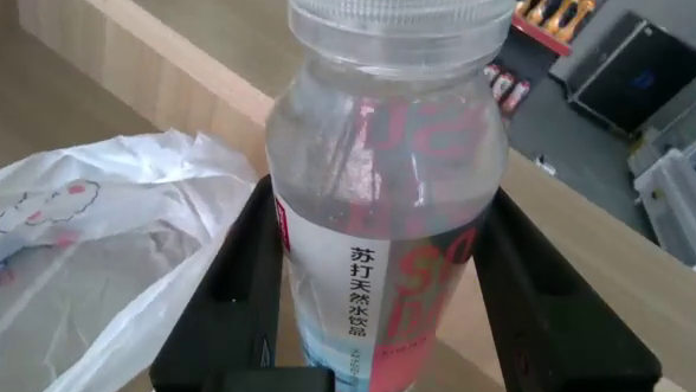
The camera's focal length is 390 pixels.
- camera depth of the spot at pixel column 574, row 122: 4.22 metres.
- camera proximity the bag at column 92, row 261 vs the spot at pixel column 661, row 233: The bag at column 92, row 261.
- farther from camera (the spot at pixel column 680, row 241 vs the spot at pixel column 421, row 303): The spot at pixel column 680, row 241.
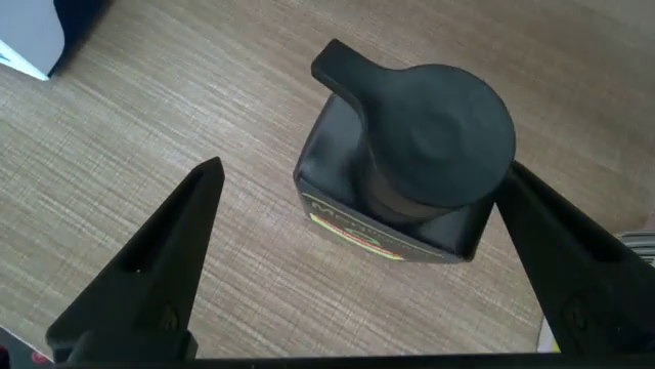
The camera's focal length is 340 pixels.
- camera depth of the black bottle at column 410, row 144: 0.07 metres.
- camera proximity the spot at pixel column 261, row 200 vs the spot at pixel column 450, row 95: The spot at pixel column 450, row 95.
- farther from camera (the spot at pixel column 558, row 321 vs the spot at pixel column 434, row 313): The spot at pixel column 434, row 313.
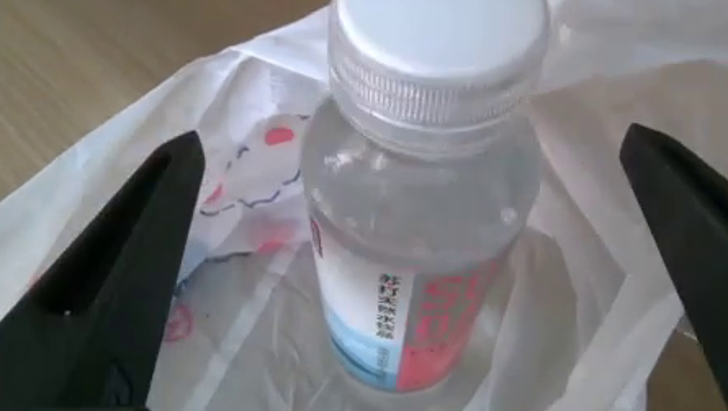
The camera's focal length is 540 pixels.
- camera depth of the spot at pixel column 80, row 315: 0.07 metres.
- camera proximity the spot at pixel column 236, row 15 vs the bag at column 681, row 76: The bag at column 681, row 76.
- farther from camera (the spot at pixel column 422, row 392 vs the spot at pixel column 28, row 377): The spot at pixel column 422, row 392.
